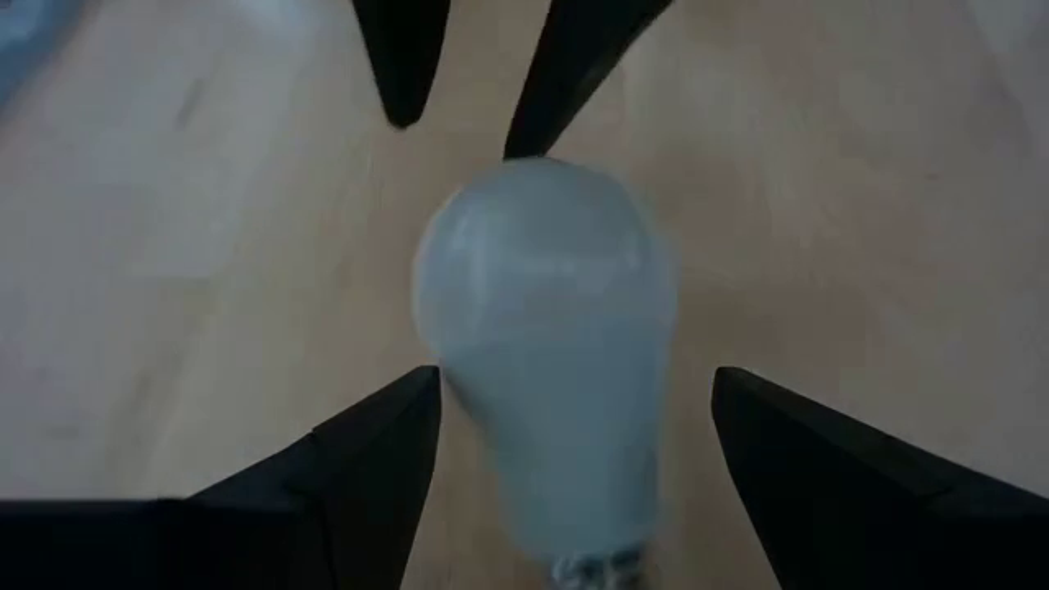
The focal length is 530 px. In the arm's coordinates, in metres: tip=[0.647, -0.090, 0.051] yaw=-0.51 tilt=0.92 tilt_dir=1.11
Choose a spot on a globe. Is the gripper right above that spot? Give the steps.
Globe: at (541, 330)
Spot straight below the gripper: (577, 391)
Error right in the picture ≈ -0.007 m
Error up in the picture ≈ 0.010 m
Picture right, in the arm's axes = (cos(yaw), sin(yaw)) = (cos(-0.51), sin(-0.51)) = (0.873, -0.488)
Picture up, in the arm's axes = (-sin(yaw), cos(yaw)) = (0.488, 0.873)
Move = error right * picture right + error up * picture up = -0.007 * (0.873, -0.488) + 0.010 * (0.488, 0.873) = (-0.001, 0.012) m
Goal = tip + move = (0.647, -0.090) + (-0.001, 0.012) = (0.646, -0.078) m
Length of the move = sqrt((-0.001)^2 + 0.012^2) = 0.012 m
Lined up (within 0.02 m)? 0.012 < 0.02, so yes
